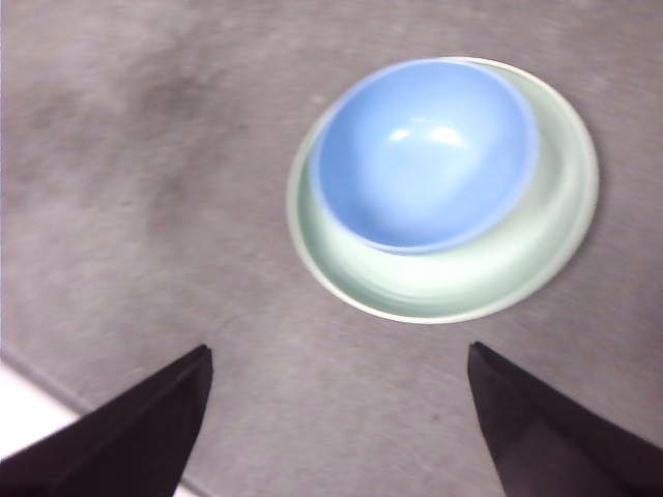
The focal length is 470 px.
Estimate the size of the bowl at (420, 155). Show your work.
Real size ≈ 13.6 cm
Edge pixels: (348, 230), (502, 76)
Apparent size = √((502 − 348)² + (230 − 76)²) = 218 px
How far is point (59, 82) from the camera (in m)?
0.504
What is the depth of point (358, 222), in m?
0.319
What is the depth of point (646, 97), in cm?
32.6
